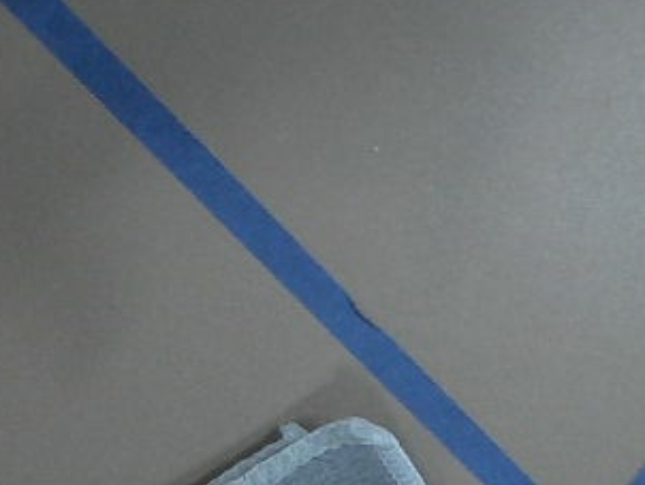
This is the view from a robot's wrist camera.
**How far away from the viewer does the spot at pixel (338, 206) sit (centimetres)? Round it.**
25

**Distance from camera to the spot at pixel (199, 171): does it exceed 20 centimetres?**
yes

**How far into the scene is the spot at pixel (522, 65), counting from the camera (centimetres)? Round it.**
26

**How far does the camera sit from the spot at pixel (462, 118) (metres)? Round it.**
0.26

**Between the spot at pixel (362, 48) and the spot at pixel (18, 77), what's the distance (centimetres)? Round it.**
8

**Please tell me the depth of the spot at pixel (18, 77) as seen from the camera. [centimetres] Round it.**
23

